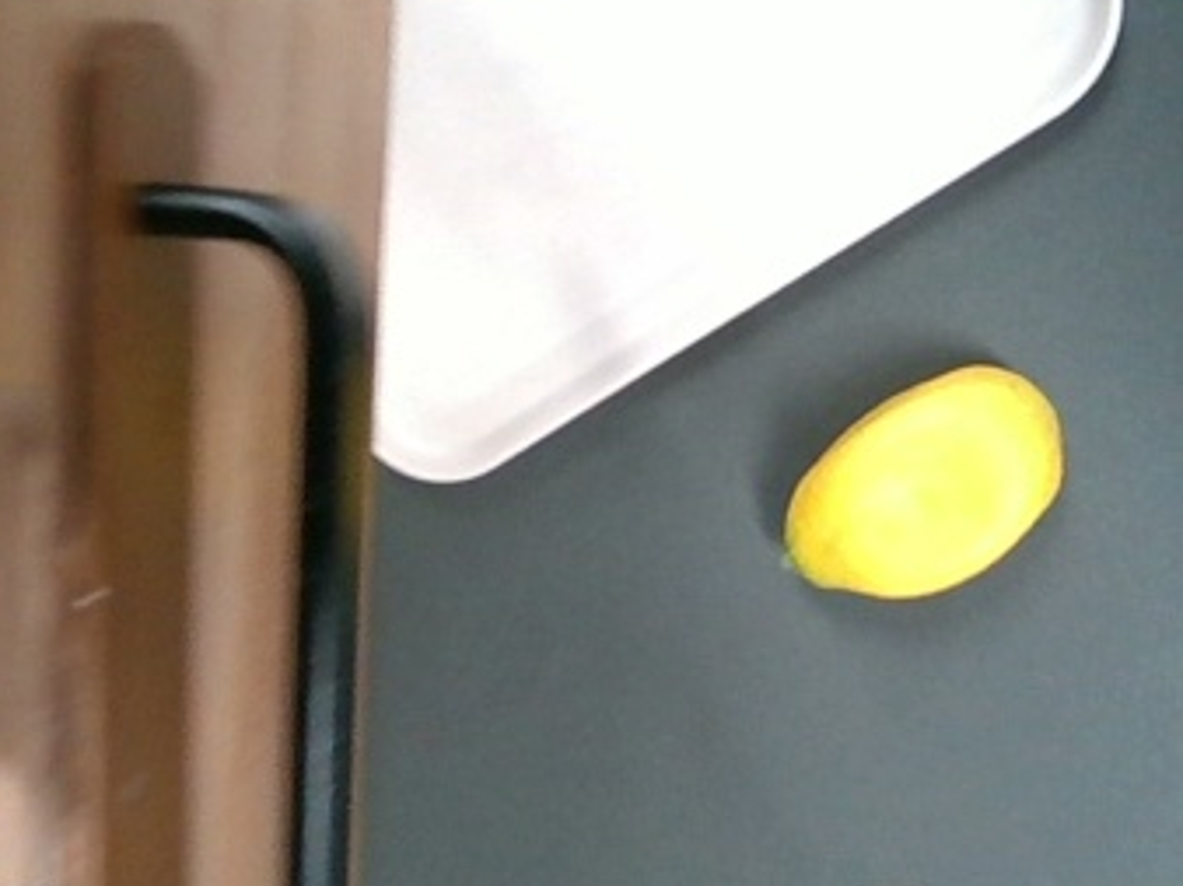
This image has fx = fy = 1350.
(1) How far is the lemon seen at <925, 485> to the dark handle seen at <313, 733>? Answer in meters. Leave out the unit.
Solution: 0.254
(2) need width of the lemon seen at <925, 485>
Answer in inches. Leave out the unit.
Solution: 2.2
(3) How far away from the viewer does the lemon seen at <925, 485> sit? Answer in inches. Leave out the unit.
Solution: 15.0
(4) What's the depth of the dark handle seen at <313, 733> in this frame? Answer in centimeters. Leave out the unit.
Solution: 17.1
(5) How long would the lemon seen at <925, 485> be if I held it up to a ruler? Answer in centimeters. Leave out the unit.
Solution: 8.4
